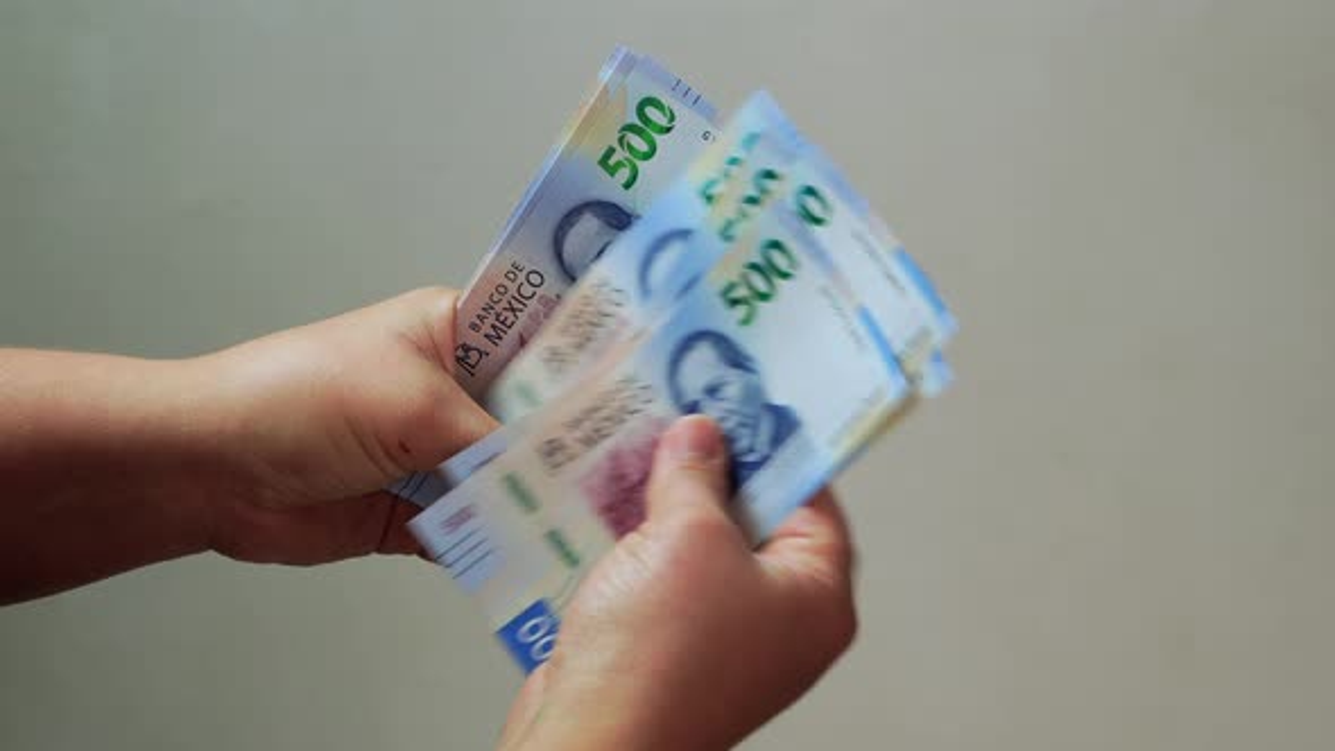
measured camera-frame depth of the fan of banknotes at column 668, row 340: 46.5 centimeters.
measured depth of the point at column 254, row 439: 49.5 centimeters.
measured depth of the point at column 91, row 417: 49.2 centimeters.
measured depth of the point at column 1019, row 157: 66.3 centimeters.
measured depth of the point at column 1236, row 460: 66.1 centimeters.
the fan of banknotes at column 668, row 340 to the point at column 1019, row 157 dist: 25.5 centimeters.
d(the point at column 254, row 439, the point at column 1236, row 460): 39.1 centimeters.
